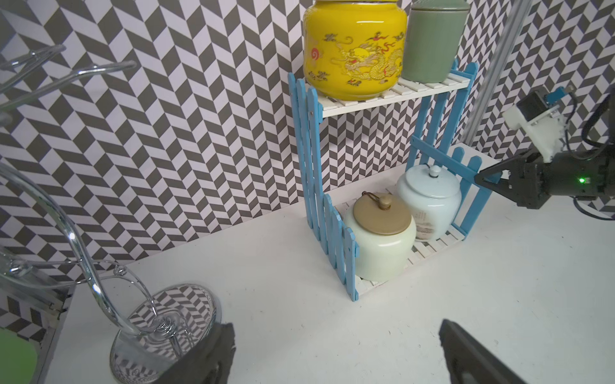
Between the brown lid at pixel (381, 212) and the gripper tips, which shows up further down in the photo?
the gripper tips

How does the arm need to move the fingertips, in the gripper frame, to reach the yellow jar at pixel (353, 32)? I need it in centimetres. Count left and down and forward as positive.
[-2.9, -13.9, +21.9]

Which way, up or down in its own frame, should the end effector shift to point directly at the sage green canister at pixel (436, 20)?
up

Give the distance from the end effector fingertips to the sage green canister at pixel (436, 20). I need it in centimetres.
38.8

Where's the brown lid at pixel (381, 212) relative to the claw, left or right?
right

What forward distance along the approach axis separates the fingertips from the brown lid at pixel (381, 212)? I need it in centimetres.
25.6

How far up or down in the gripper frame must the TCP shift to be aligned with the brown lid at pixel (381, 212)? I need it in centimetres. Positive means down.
+8.4

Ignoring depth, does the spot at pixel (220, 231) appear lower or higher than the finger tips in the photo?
higher

